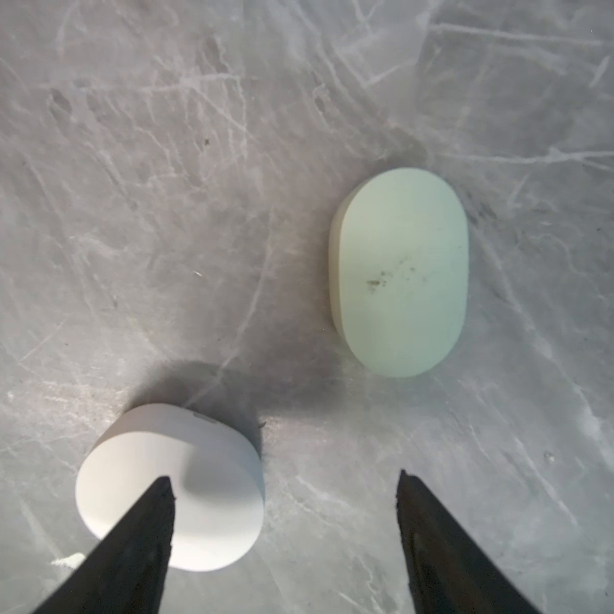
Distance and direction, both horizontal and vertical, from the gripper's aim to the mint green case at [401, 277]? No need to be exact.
0.03 m to the right / 0.05 m up

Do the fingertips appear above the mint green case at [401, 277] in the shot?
no

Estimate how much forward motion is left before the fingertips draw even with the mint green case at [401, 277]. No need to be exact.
0.03 m

